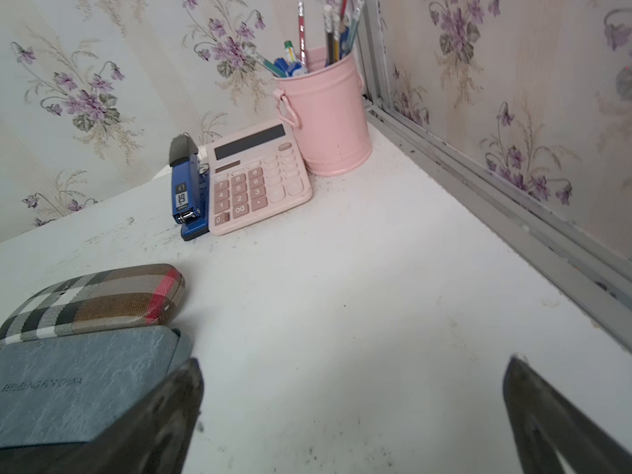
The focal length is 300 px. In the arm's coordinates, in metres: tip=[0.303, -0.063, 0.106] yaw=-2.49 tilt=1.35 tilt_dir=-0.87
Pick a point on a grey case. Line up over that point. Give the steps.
Grey case: at (49, 390)
Where the gripper would land: (391, 465)
Offset right in the image ≈ -0.218 m
Offset up in the image ≈ 0.038 m
Image right, in the arm's axes = (cos(yaw), sin(yaw)) = (cos(-2.49), sin(-2.49)) = (-0.795, -0.606)
Image up, in the arm's axes = (-sin(yaw), cos(yaw)) = (0.606, -0.795)
Move = offset right × image right + offset up × image up = -0.218 × (-0.795, -0.606) + 0.038 × (0.606, -0.795) = (0.196, 0.102) m
New position = tip + move = (0.303, -0.063) + (0.196, 0.102) = (0.499, 0.039) m
Length of the move = √(0.196² + 0.102²) = 0.221 m
Lined up before moving (within 0.02 m)? 0.221 ≥ 0.02, so no
